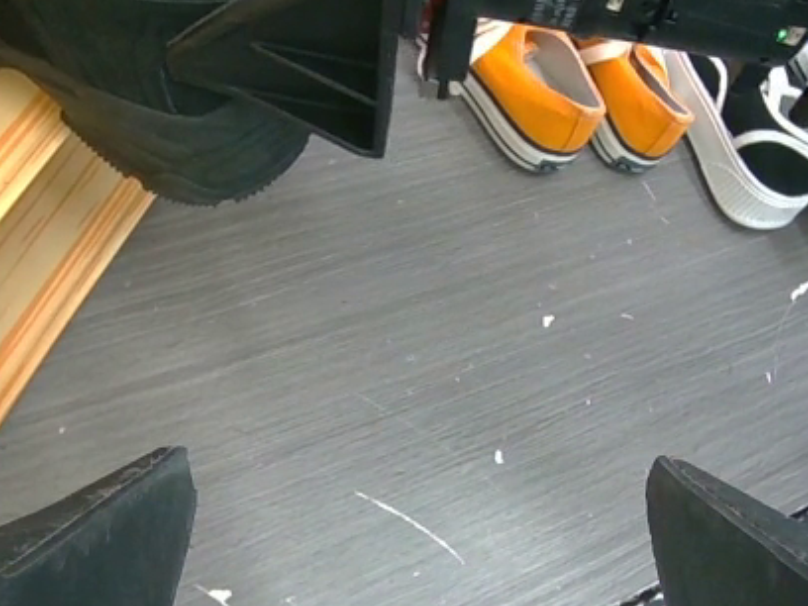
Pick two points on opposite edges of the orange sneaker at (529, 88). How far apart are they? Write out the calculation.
Real span ~ 8.1 cm
Endpoints: (481, 123), (577, 54)
Span in the image = sqrt((577 - 481)**2 + (123 - 54)**2) = 118 px
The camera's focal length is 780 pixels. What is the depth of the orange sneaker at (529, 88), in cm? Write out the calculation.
Distance = focal length * real span / span in the image = 780 * 8.1 / 118 = 53.5 cm
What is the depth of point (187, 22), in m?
0.255
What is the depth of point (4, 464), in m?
0.415
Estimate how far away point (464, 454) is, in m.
0.495
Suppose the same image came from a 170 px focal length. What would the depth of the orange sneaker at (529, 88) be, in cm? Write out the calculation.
Distance = focal length * real span / span in the image = 170 * 8.1 / 118 = 11.7 cm
